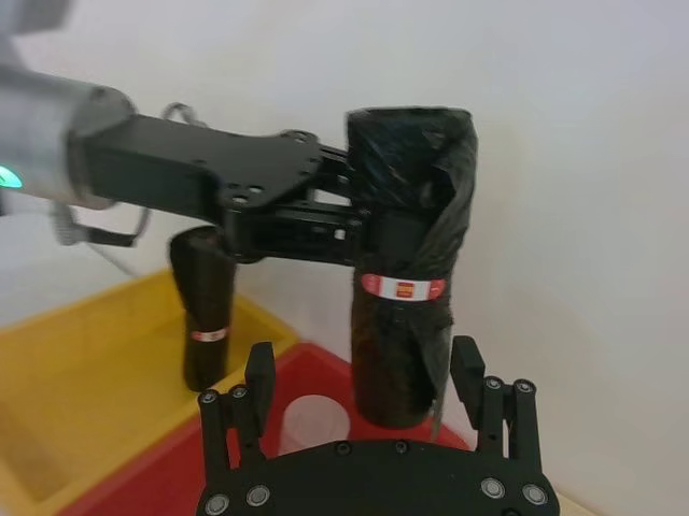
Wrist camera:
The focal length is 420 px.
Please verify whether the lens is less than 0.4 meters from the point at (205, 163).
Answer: Yep.
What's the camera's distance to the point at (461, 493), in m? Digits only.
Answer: 0.097
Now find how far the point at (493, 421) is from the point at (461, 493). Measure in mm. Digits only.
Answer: 46
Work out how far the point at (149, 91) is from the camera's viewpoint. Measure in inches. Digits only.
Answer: 17.4
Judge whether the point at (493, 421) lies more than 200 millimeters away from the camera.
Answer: Nope.
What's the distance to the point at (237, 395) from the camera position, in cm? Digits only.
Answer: 14.3
